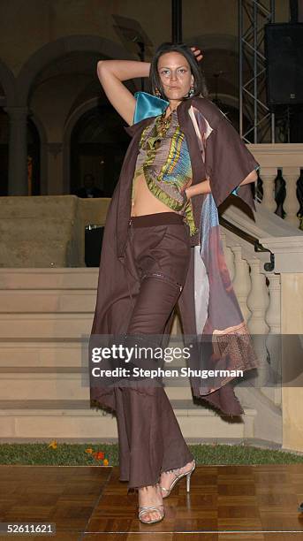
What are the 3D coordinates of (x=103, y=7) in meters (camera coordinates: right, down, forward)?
(-0.85, -4.71, 14.51)

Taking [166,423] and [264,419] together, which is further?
[264,419]

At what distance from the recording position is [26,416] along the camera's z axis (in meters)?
4.83

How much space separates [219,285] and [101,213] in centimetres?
584

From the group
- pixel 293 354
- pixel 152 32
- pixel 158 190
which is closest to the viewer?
pixel 158 190

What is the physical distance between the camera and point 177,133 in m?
3.33

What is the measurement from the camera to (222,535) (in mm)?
2943

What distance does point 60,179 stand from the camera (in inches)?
737

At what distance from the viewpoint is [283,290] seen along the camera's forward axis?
178 inches

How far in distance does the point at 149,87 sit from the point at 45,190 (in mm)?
15334

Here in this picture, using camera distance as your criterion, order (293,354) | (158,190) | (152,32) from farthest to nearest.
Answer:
(152,32), (293,354), (158,190)

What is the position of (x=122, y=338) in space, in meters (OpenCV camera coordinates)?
(-0.12, 0.28, 3.32)

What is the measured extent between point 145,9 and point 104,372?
39.7 feet

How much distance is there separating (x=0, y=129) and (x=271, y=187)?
14.4m

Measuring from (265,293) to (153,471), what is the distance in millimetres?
2181

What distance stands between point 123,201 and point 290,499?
144 centimetres

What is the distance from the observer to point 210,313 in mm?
3457

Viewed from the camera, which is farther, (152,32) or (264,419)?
(152,32)

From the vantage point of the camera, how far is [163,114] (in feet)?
11.3

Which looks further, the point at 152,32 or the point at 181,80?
the point at 152,32

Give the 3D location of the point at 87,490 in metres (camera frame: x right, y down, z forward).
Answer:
(-0.28, 0.98, 3.62)

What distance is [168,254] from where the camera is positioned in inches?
127

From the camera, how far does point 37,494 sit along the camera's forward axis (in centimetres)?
354
